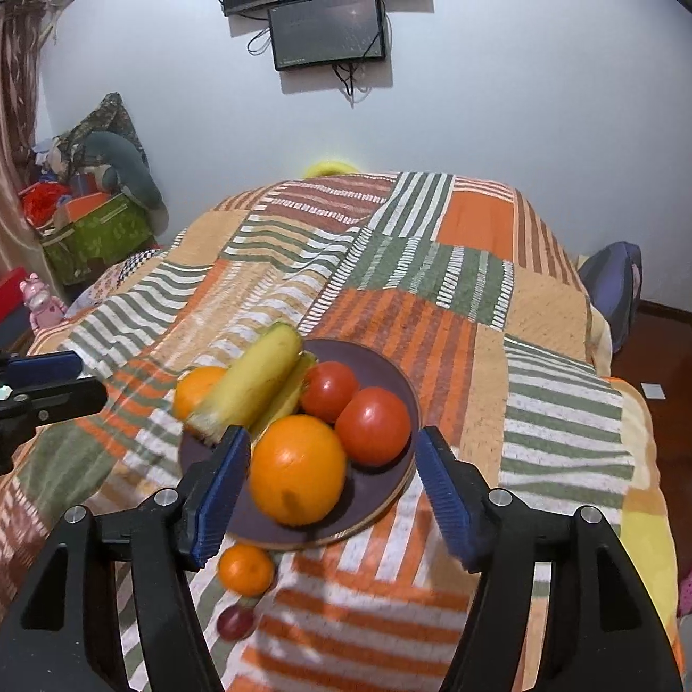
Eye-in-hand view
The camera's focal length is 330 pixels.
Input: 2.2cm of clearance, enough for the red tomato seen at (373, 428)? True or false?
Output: False
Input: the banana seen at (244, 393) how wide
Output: 3.7cm
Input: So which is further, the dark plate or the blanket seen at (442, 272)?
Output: The blanket
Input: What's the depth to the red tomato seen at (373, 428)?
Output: 19.5cm
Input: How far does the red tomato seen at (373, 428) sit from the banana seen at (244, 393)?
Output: 8.6cm
